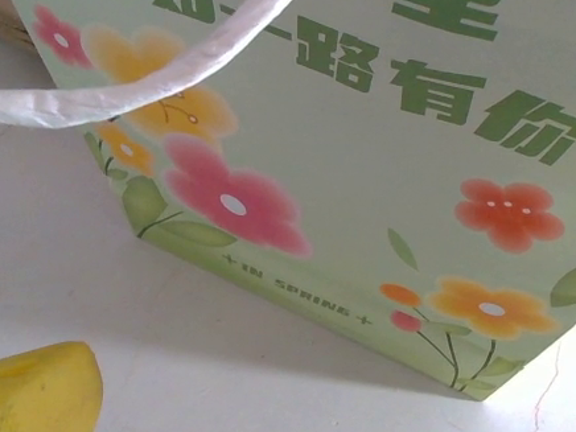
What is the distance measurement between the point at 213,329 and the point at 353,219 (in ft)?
0.43

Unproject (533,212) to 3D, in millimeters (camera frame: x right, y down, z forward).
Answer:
(62, -1, 126)

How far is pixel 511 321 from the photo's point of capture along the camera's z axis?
0.18 meters

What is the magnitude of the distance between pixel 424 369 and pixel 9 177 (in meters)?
0.26

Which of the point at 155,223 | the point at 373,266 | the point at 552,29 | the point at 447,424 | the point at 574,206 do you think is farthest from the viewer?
the point at 155,223

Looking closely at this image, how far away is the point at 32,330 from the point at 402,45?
0.25 meters

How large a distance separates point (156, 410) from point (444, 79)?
212 millimetres

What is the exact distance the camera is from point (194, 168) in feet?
0.64

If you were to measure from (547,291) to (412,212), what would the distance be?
0.05 metres

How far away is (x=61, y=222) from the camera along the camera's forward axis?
309mm

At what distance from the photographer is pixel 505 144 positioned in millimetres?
112

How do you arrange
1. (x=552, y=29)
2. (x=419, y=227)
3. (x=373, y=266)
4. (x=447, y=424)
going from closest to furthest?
(x=552, y=29)
(x=419, y=227)
(x=373, y=266)
(x=447, y=424)

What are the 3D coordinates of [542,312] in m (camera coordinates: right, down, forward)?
(0.082, 0.031, 0.163)

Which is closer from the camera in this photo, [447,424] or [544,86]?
[544,86]

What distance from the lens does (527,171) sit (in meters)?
0.12

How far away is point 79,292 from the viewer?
0.29m

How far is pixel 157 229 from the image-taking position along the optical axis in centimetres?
27.3

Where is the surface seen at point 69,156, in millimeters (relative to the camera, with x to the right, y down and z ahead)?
(-136, -38, 335)

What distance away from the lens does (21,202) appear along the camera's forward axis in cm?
31.6

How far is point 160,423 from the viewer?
251 millimetres

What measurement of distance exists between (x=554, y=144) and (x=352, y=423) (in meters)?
0.18

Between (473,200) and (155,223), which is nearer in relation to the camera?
(473,200)

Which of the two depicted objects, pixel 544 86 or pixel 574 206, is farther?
pixel 574 206
